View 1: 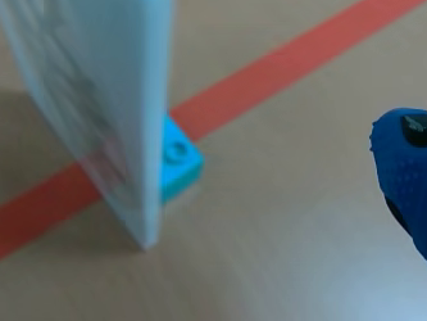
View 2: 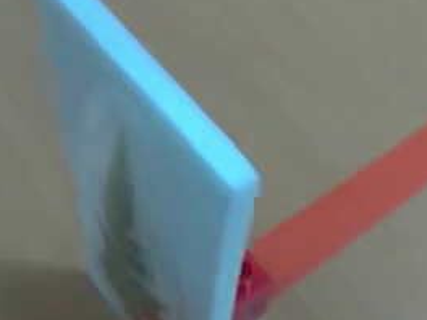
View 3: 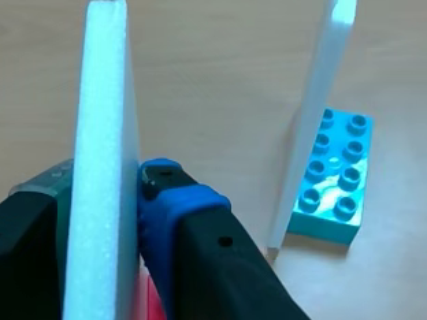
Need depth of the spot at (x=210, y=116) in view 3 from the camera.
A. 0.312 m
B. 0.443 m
A. 0.312 m

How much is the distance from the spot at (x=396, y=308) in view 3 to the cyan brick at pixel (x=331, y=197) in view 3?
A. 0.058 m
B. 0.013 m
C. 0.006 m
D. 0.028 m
A. 0.058 m

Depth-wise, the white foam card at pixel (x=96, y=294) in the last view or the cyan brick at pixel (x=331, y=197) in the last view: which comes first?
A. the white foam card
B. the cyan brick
A. the white foam card

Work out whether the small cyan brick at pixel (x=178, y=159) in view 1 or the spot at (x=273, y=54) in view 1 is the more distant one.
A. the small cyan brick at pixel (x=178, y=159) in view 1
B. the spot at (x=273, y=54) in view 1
B. the spot at (x=273, y=54) in view 1

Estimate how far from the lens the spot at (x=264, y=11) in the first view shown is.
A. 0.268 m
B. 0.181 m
A. 0.268 m

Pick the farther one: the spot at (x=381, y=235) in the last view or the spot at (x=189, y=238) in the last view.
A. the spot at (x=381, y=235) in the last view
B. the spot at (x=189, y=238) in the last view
A. the spot at (x=381, y=235) in the last view

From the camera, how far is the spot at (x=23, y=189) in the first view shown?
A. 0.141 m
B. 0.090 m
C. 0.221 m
C. 0.221 m

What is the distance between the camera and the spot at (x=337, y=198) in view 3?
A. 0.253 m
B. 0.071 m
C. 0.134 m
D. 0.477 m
A. 0.253 m

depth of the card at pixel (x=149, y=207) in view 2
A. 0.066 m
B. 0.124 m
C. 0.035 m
B. 0.124 m

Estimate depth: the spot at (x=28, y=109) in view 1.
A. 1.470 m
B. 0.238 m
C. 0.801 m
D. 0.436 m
B. 0.238 m

